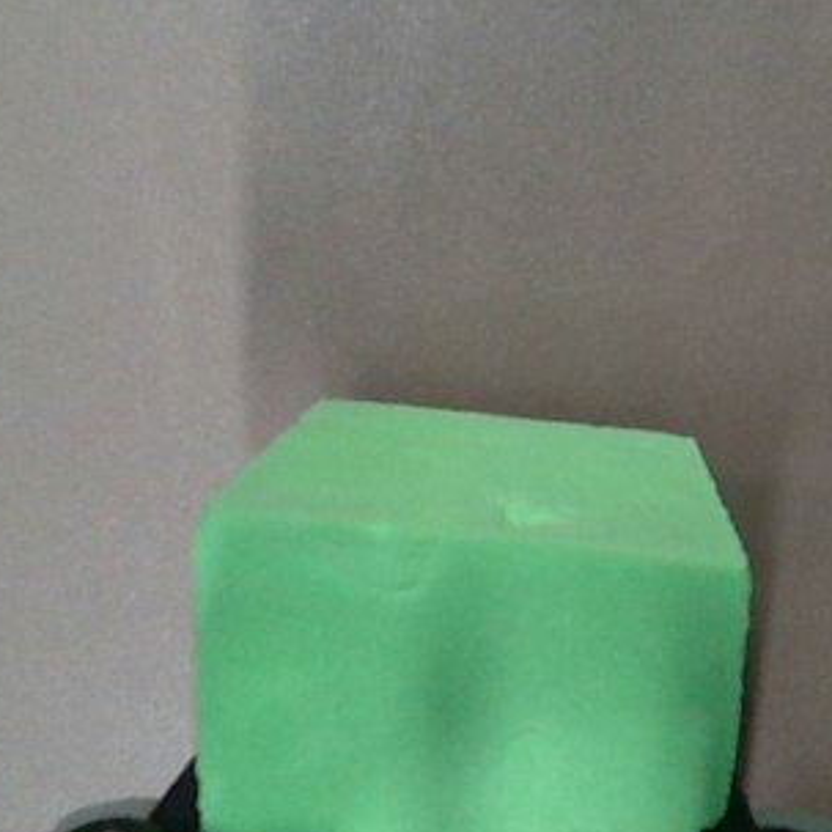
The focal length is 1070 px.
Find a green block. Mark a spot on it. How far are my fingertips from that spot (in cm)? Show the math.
Where the fingertips would meet: pixel (471, 782), depth ≈ 16.4 cm
Green block: pixel (470, 621), depth ≈ 11.4 cm
Forward = object depth − fingertip depth = 11.4 − 16.4 = -5.0 cm
Right of the fingertips ≈ 0.3 cm
Down from the fingertips ≈ -3.6 cm
Straight-line distance = √(forward² + right² + down²) = √((-5.0)² + 0.3² + (-3.6)²) = 6.2 cm
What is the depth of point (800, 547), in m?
0.183
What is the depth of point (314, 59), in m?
0.167
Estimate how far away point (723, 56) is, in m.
0.166
